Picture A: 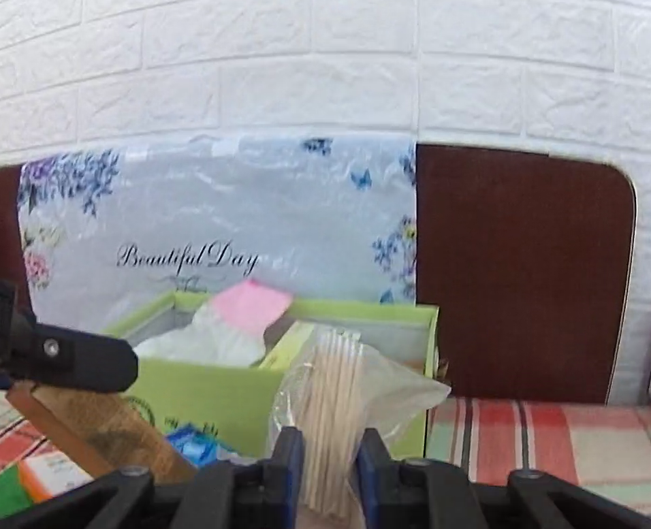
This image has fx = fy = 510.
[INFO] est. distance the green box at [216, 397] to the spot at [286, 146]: 0.248 metres
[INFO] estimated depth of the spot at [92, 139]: 0.548 metres
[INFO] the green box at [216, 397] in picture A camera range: 0.354 metres
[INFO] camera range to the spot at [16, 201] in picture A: 0.567 metres
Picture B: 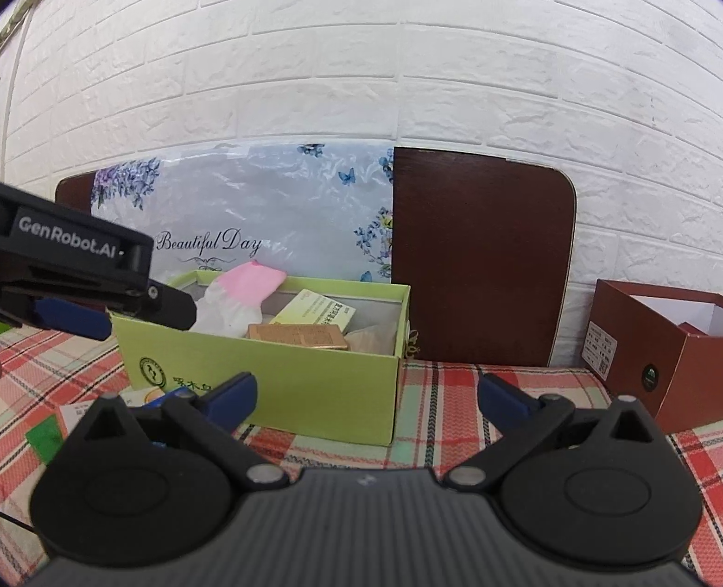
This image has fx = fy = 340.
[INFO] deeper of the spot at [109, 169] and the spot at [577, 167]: the spot at [109, 169]
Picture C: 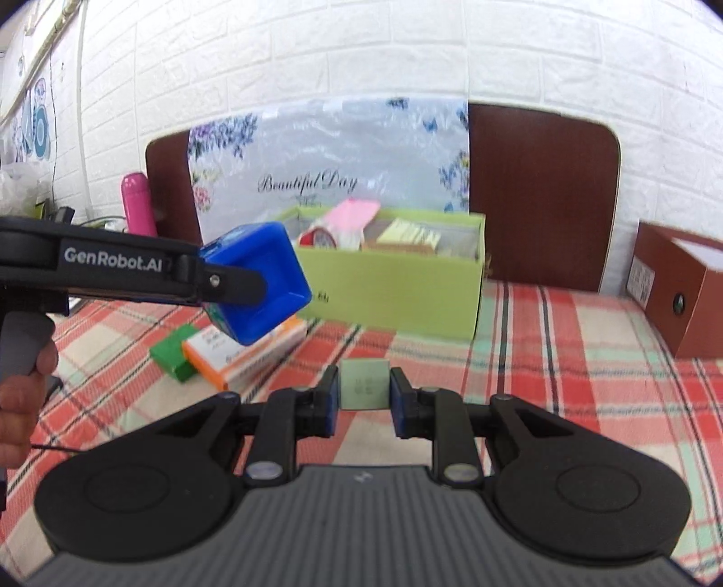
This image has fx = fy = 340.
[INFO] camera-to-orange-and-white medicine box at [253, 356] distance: 0.292 metres
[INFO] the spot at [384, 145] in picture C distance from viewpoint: 0.421 metres
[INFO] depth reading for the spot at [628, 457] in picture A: 0.340 metres
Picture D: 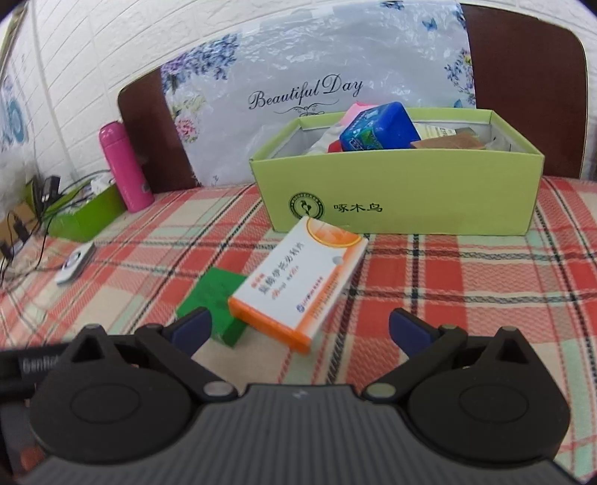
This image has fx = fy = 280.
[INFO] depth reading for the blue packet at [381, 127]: 0.221 metres
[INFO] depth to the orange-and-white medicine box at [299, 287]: 0.199 metres
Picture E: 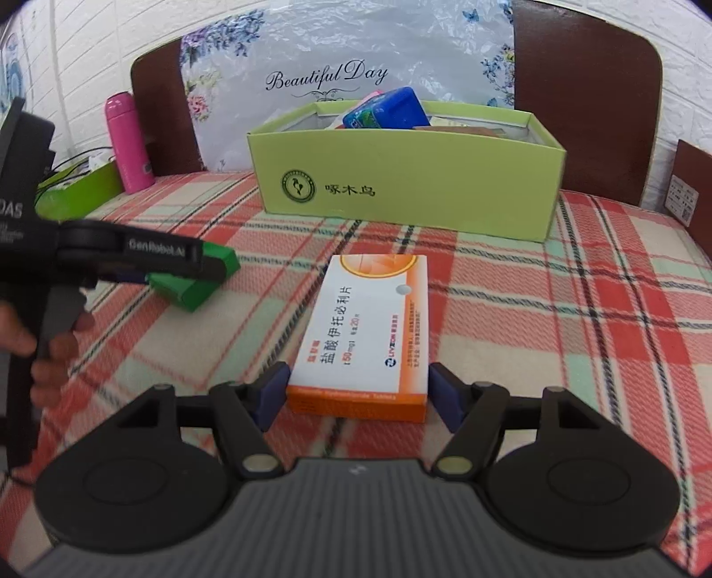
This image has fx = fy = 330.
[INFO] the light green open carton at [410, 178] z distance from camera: 0.259 metres
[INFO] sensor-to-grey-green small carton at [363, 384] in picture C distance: 0.129 metres
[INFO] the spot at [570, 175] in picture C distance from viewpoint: 0.354 metres
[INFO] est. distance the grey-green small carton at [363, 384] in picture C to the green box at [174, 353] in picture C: 0.256 metres
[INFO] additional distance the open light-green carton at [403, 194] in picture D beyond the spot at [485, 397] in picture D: 0.185 metres
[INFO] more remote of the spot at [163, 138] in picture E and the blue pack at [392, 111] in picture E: the spot at [163, 138] in picture E
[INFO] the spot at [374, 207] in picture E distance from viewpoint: 0.290 metres
